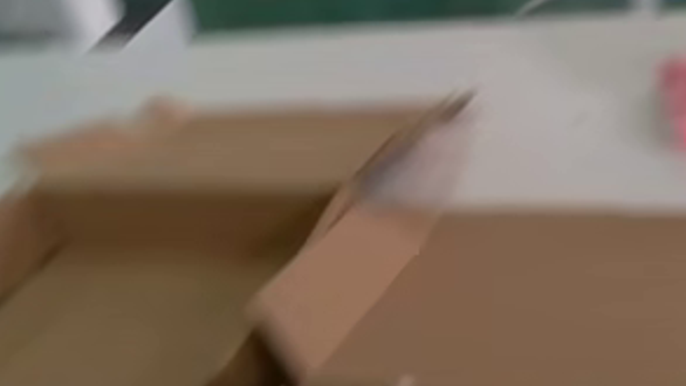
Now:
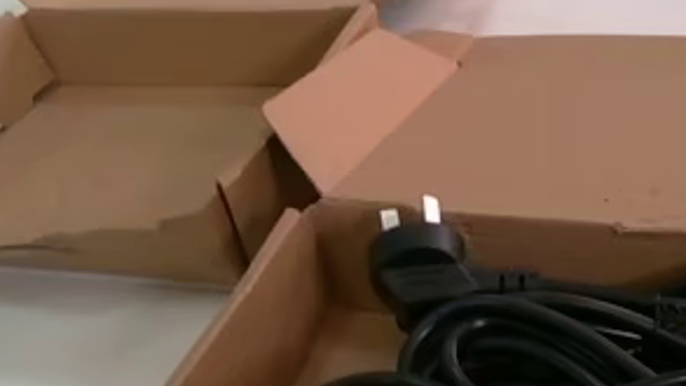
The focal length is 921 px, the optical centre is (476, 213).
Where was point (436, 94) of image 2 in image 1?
[408, 272]
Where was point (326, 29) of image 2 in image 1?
[309, 208]
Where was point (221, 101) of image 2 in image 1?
[213, 269]
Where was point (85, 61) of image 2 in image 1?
[88, 229]
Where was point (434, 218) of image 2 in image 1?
out of view
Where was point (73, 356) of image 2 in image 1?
out of view
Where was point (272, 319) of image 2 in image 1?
out of view
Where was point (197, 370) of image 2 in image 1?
out of view
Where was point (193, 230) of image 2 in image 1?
out of view
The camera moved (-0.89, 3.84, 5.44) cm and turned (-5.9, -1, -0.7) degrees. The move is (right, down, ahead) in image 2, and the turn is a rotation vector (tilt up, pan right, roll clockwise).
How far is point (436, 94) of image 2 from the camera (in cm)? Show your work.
In image 1: (408, 272)
Lens distortion: small
Corrected for the turn = (408, 272) rotated by (5.9, 1, 0.7) degrees = (424, 176)
Shift in y = 176 − 94 = 82 px
Pixels from centre = 176 − 213 = -37 px
Depth = (focal length × move down − pixels from centre × move ahead) / shift = (921 × 3.84 − (-37) × 5.44) / 82 = (3536.64 − (-201.28)) / 82 = 3737.92 / 82 = 45.6 cm
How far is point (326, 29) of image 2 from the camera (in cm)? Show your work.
In image 1: (309, 208)
Lens distortion: small
Corrected for the turn = (309, 208) rotated by (5.9, 1, 0.7) degrees = (325, 111)
Shift in y = 111 − 29 = 82 px
Pixels from centre = 111 − 213 = -102 px
Depth = (focal length × move down − pixels from centre × move ahead) / shift = (921 × 3.84 − (-102) × 5.44) / 82 = (3536.64 − (-554.88)) / 82 = 4091.52 / 82 = 49.9 cm
